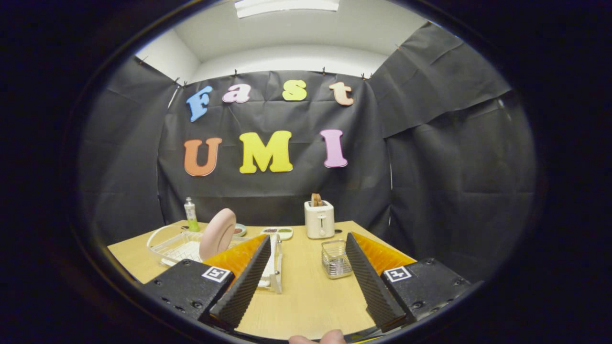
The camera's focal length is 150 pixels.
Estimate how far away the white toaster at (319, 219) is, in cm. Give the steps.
Actual size ≈ 12.6 cm
Edges: (305, 220), (334, 218)
Size in the image = √((334 - 305)² + (220 - 218)²) = 29 px
Depth = focal length · actual size / size in the image = 150 · 12.6 / 29 = 65.2 cm
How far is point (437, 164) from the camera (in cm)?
60.0
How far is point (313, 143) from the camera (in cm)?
102.4
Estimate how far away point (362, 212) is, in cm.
101.8
